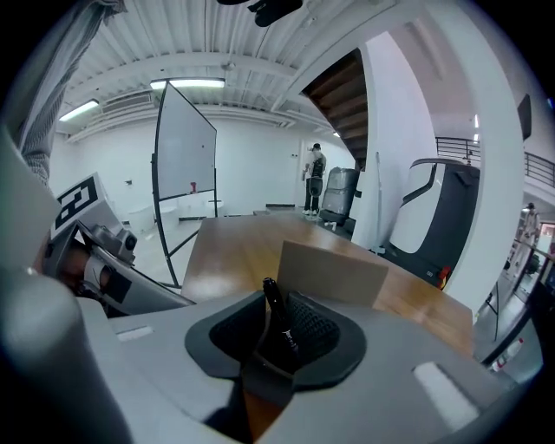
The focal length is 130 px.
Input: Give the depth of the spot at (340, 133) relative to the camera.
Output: Roughly 216 cm.
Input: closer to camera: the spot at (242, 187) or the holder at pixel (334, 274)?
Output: The holder at pixel (334, 274).
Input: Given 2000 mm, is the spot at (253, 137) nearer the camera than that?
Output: Nope.
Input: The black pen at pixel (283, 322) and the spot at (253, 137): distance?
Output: Roughly 358 cm.
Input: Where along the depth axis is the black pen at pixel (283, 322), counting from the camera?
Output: Roughly 9 cm.
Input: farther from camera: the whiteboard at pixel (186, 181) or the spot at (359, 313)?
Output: The whiteboard at pixel (186, 181).
